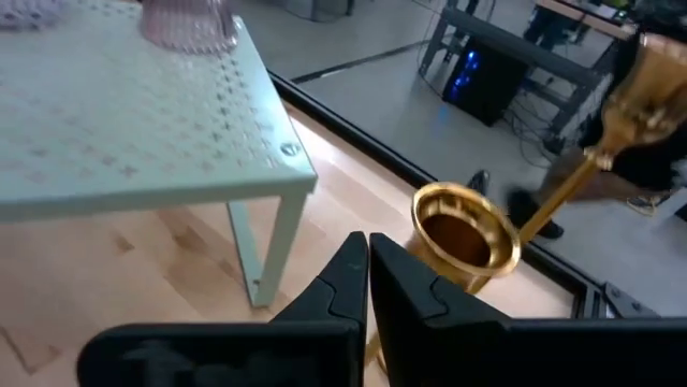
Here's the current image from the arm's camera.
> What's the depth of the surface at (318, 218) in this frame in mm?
351
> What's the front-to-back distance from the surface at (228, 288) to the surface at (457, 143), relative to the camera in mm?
2188
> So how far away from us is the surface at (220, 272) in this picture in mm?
281
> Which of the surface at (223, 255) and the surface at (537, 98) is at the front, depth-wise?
surface at (223, 255)
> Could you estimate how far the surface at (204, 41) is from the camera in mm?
251
